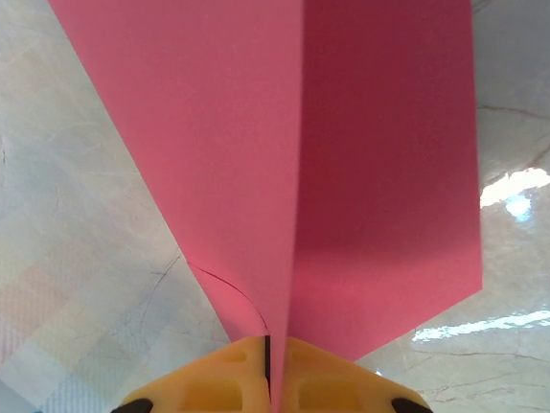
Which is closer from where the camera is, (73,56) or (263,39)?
(263,39)

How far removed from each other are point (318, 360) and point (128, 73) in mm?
83

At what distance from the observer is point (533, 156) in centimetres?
7.1

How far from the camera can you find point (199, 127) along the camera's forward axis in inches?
3.80

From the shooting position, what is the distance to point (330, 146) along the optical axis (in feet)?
0.269

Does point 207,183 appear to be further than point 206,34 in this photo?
Yes

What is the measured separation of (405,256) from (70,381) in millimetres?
362

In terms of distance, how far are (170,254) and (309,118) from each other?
85 mm

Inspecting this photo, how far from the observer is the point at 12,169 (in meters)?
0.151

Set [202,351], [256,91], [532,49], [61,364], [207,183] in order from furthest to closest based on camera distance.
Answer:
[61,364] > [202,351] > [207,183] > [256,91] > [532,49]

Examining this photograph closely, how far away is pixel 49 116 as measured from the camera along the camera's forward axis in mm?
122

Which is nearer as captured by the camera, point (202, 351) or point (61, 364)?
point (202, 351)

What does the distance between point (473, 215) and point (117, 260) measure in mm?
138

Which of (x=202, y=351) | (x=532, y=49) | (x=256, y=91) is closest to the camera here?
(x=532, y=49)

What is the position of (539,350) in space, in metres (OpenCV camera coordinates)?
(0.068, 0.037, 0.096)

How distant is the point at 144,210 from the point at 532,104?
0.370ft

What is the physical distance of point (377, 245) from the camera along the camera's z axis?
9.2 centimetres

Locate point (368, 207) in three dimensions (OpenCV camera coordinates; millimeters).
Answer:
(21, 0, 87)

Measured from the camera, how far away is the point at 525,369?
0.102 metres

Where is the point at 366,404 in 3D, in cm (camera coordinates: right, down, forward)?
(1.5, 3.2, 6.1)

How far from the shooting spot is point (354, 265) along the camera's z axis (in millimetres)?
98

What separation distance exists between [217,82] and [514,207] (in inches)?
2.70

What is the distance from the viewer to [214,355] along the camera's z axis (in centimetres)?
7.8
